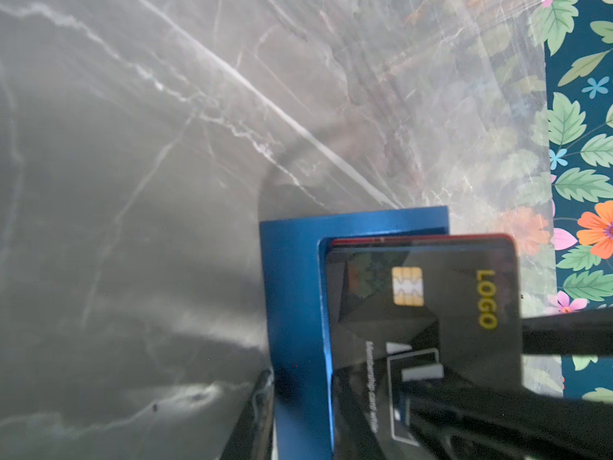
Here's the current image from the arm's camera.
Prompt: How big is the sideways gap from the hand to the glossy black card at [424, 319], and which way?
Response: The arm's lateral step to align the jaws with the glossy black card at [424, 319] is 1.3 inches right.

